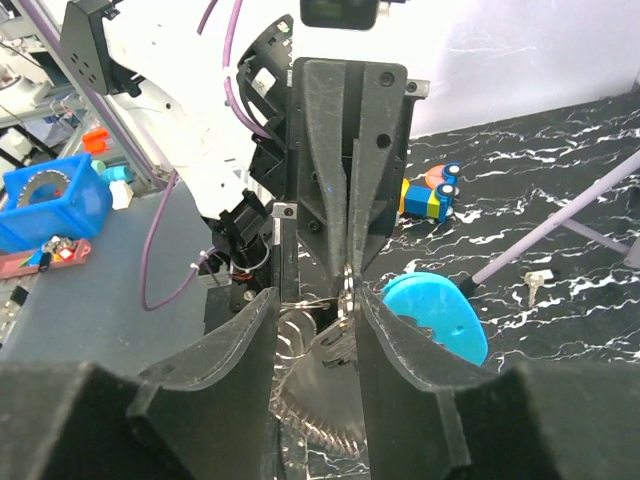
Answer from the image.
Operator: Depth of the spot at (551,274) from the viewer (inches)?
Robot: 21.5 in
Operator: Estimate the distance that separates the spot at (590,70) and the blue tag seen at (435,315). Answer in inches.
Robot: 33.6 in
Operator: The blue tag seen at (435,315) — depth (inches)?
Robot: 6.9 in
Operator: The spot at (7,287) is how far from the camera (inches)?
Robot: 29.1 in
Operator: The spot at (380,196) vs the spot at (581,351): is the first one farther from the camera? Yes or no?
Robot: No
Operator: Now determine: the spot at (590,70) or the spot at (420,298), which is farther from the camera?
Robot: The spot at (590,70)
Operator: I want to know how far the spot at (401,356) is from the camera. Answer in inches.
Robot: 3.2 in
